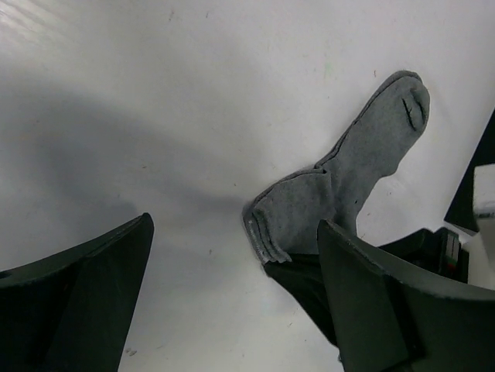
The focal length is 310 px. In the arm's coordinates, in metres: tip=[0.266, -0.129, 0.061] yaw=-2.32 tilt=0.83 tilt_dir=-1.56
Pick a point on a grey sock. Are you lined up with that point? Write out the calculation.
Grey sock: pixel (282, 217)
Where the gripper would land if it went straight down: (181, 192)
Gap right in the image ≈ 0.079 m
Gap up in the image ≈ -0.035 m
Image right, in the arm's axes = (cos(yaw), sin(yaw)) = (cos(-2.32), sin(-2.32)) = (-0.681, -0.732)
Image up, in the arm's axes = (-sin(yaw), cos(yaw)) = (0.732, -0.681)
Move = gap right × image right + gap up × image up = 0.079 × (-0.681, -0.732) + (-0.035) × (0.732, -0.681) = (-0.079, -0.034) m
Goal = tip + move = (0.266, -0.129) + (-0.079, -0.034) = (0.187, -0.163) m
Length of the move = √((-0.079)² + (-0.034)²) = 0.086 m
Lined up (within 0.02 m)? 0.086 ≥ 0.02, so no
